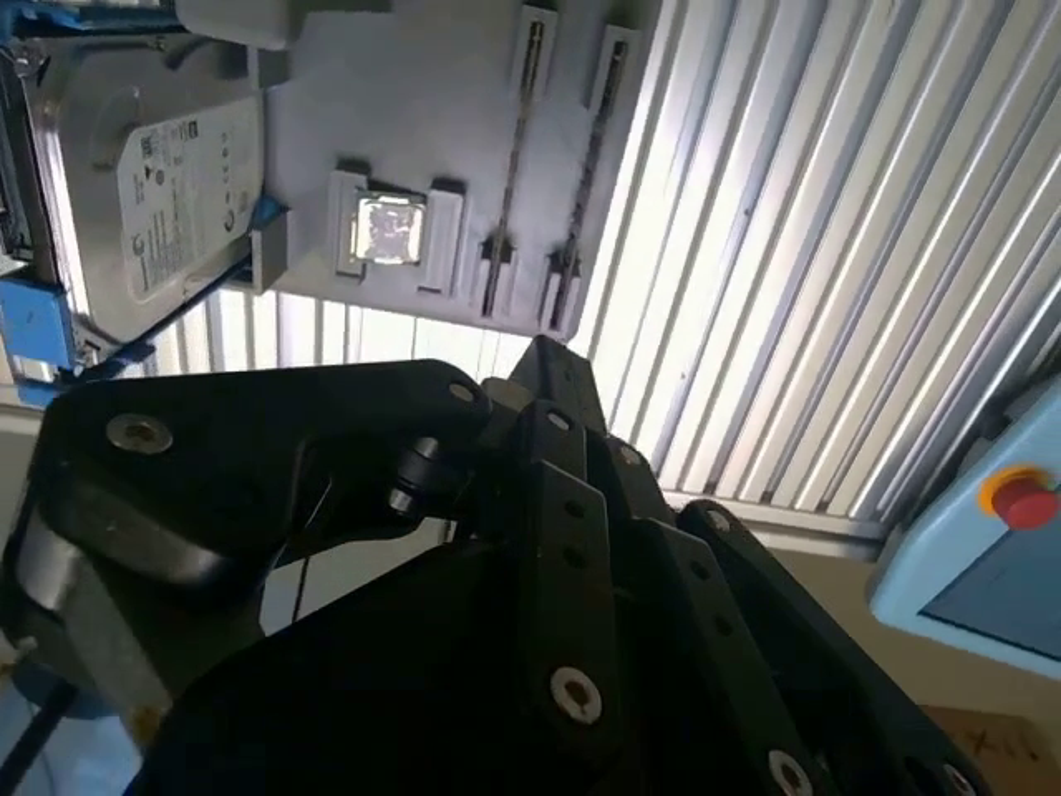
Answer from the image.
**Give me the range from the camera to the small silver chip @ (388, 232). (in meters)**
0.329 m

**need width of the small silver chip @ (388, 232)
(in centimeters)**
3.3 cm

